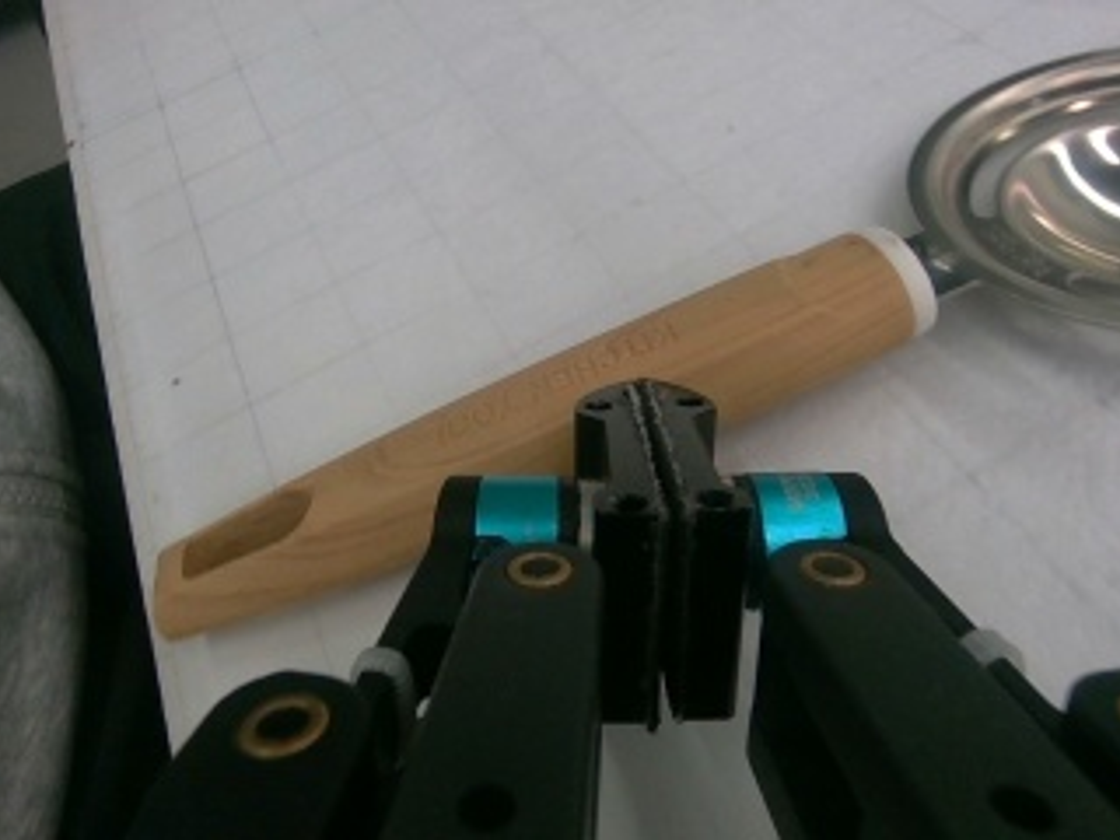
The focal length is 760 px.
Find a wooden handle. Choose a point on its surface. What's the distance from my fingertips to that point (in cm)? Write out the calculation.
Where the fingertips would meet: at (619, 463), depth ~ 11.2 cm
Wooden handle: at (554, 421), depth ~ 10.1 cm
Ahead = object depth - fingertip depth = 10.1 - 11.2 = -1.1 cm
Right of the fingertips ~ -0.9 cm
Down from the fingertips ~ -0.6 cm
Distance = sqrt(ahead**2 + right**2 + down**2) = sqrt((-1.1)**2 + (-0.9)**2 + (-0.6)**2) = 1.5 cm
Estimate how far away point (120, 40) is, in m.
0.23
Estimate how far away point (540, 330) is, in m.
0.14
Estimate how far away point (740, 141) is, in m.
0.15
